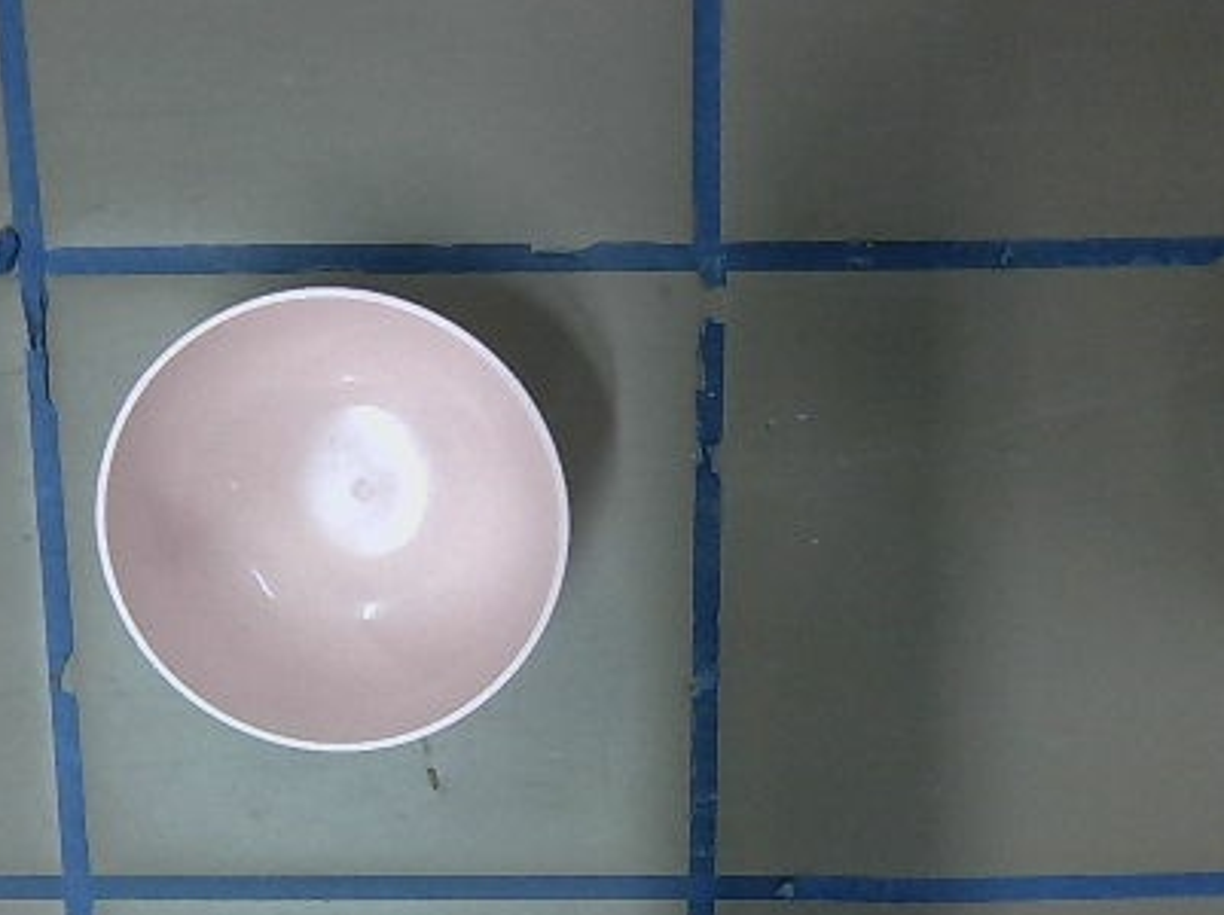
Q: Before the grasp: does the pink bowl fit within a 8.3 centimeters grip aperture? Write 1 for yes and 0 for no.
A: 0
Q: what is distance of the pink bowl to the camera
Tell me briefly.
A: Maybe 50.7 centimeters.
